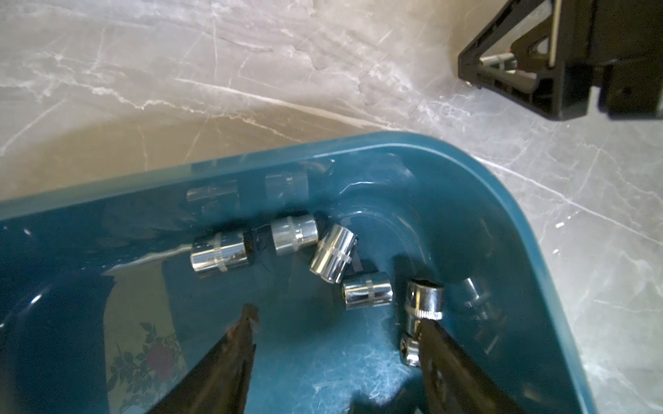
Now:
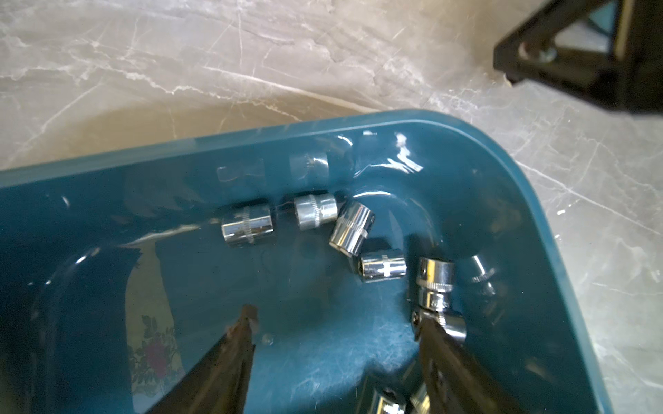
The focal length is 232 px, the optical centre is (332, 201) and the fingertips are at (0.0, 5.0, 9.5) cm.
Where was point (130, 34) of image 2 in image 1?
[96, 45]
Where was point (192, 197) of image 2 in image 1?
[160, 225]
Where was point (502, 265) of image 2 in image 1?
[494, 288]
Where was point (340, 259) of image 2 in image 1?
[321, 286]
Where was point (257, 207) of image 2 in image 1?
[230, 233]
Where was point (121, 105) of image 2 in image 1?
[87, 122]
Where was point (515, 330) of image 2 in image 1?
[509, 355]
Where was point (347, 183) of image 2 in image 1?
[328, 202]
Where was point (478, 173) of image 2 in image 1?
[466, 197]
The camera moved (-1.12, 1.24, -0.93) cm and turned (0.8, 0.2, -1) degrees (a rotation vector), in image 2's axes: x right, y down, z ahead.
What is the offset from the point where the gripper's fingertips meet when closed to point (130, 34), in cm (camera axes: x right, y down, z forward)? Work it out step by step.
Same point in image 1: (96, 45)
Lens distortion: small
Corrected for the turn = (96, 45) rotated by (-0.8, -0.2, 1) degrees = (99, 45)
Shift in x = 99 - 130 = -31 px
Pixels from centre = 99 - 332 = -233 px
Depth = (focal length · move right - pixels from centre · move ahead) / shift = (232 · (-1.12) - (-233) · (-0.93)) / (-31) = (-259.84 - 216.69) / (-31) = -476.53 / (-31) = 15.4 cm
Right of the camera ≈ -13.5 cm
Down from the camera ≈ -10.4 cm
From the fingertips = (right, down, depth) - fingertips = (-13.5, -10.4, 15.4) - (0.0, 5.0, 9.5) = (-13.5, -15.4, 5.9) cm
Between the fingers? no
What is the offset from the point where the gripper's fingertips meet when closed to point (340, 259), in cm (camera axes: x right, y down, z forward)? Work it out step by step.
Same point in image 1: (321, 286)
Lens distortion: small, but non-square pixels can throw off triangulation
Depth by eye ≈ 13.8 cm
Right of the camera ≈ 0.5 cm
Down from the camera ≈ 3.3 cm
From the fingertips = (right, down, depth) - fingertips = (0.5, 3.3, 13.8) - (0.0, 5.0, 9.5) = (0.5, -1.7, 4.3) cm
Between the fingers? no
